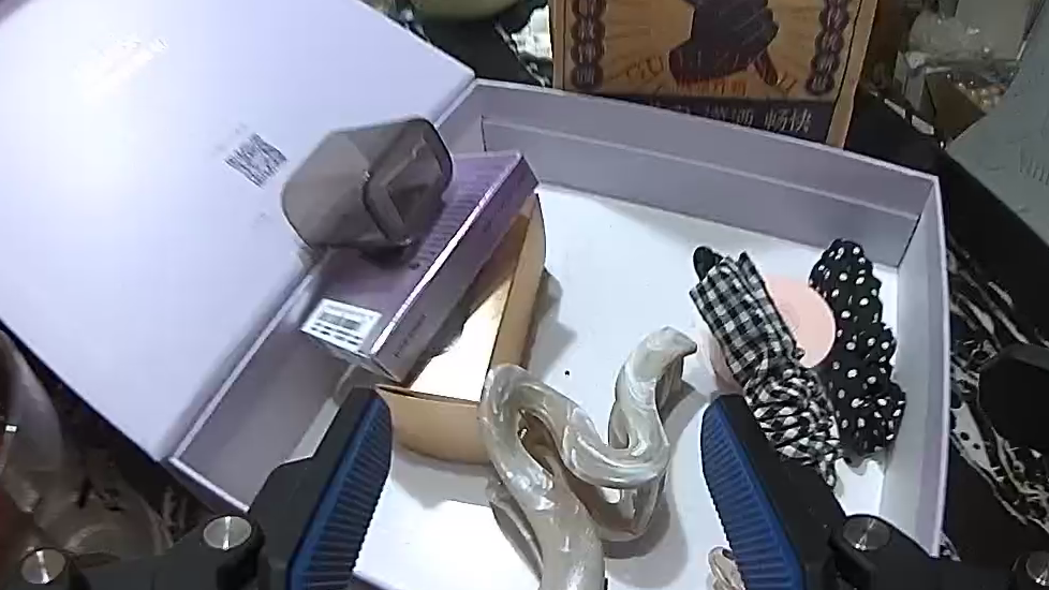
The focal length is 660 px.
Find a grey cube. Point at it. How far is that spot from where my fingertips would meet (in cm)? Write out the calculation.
Where the fingertips would meet: pixel (539, 403), depth ≈ 13.1 cm
Grey cube: pixel (370, 183), depth ≈ 19.6 cm
Ahead = object depth - fingertip depth = 19.6 - 13.1 = 6.5 cm
Right of the fingertips ≈ -5.2 cm
Down from the fingertips ≈ -4.9 cm
Distance = √(ahead² + right² + down²) = √(6.5² + (-5.2)² + (-4.9)²) = 9.7 cm
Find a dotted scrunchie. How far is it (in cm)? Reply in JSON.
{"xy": [860, 356], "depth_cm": 22.2}
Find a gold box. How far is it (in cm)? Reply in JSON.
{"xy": [477, 356], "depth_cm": 20.8}
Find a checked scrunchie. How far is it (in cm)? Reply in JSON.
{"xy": [757, 356], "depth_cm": 20.4}
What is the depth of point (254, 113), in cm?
24.8
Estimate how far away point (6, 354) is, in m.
0.146
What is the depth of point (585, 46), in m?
0.291
